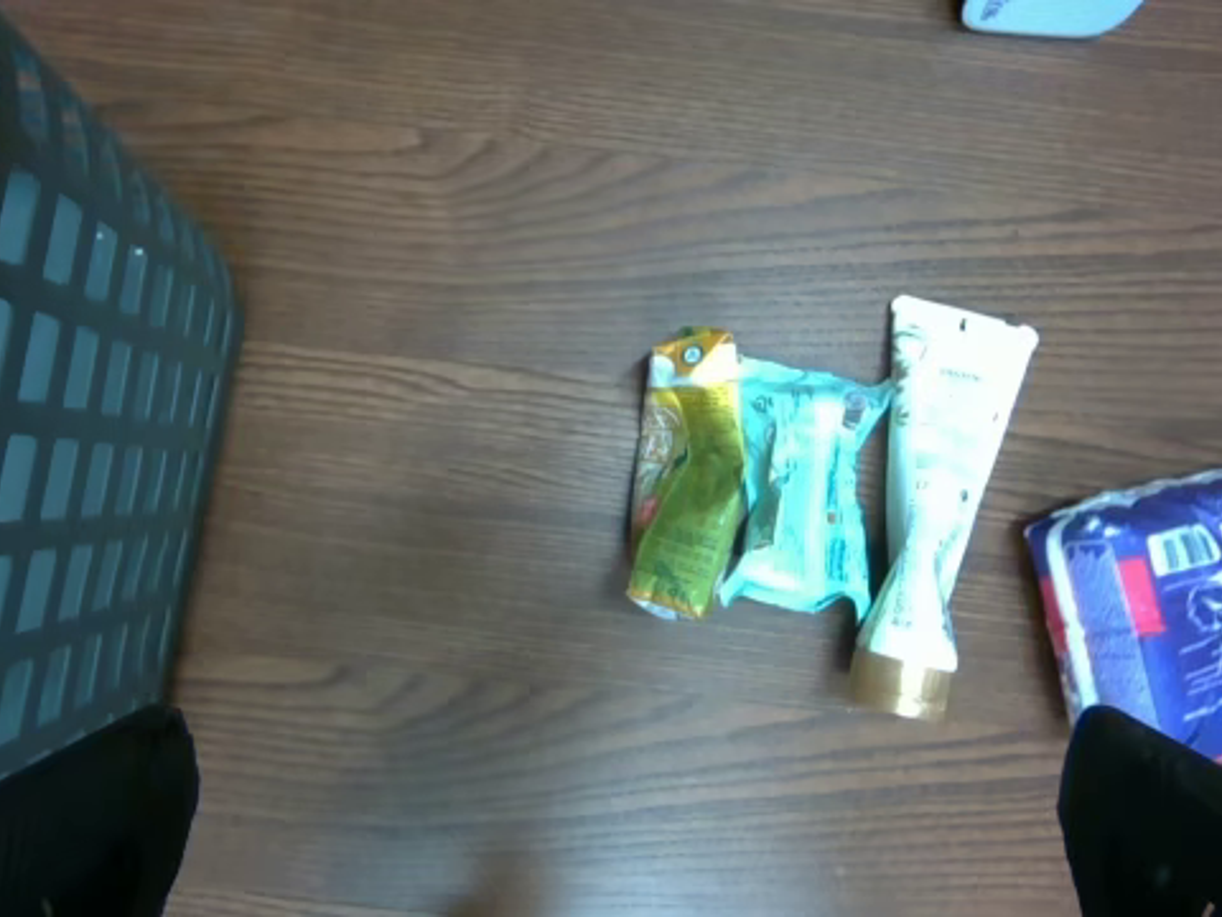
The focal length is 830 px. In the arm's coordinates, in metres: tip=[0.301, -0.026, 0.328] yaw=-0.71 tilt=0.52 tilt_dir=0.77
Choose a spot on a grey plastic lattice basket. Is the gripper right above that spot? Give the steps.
Grey plastic lattice basket: at (19, 319)
Where the gripper would land: (577, 566)
Offset right in the image ~ -0.159 m
Offset up in the image ~ 0.079 m
Image right, in the arm's axes = (cos(yaw), sin(yaw)) = (cos(-0.71), sin(-0.71)) = (0.758, -0.652)
Image up, in the arm's axes = (-sin(yaw), cos(yaw)) = (0.652, 0.758)
Move = offset right * image right + offset up * image up = -0.159 * (0.758, -0.652) + 0.079 * (0.652, 0.758) = (-0.069, 0.164) m
Target = tip + move = (0.301, -0.026) + (-0.069, 0.164) = (0.232, 0.138) m
Distance to move = sqrt((-0.069)**2 + 0.164**2) = 0.178 m
Lined up (within 0.02 m)? 0.178 >= 0.02, so no
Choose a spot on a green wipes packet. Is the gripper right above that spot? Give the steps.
Green wipes packet: at (810, 411)
Where the gripper would land: (577, 566)
Offset right in the image ~ 0.112 m
Offset up in the image ~ 0.078 m
Image right, in the arm's axes = (cos(yaw), sin(yaw)) = (cos(-0.71), sin(-0.71)) = (0.758, -0.652)
Image up, in the arm's axes = (-sin(yaw), cos(yaw)) = (0.652, 0.758)
Move = offset right * image right + offset up * image up = 0.112 * (0.758, -0.652) + 0.078 * (0.652, 0.758) = (0.136, -0.014) m
Target = tip + move = (0.301, -0.026) + (0.136, -0.014) = (0.437, -0.040) m
Distance to move = sqrt(0.136**2 + (-0.014)**2) = 0.137 m
Lined up (within 0.02 m)? 0.137 >= 0.02, so no
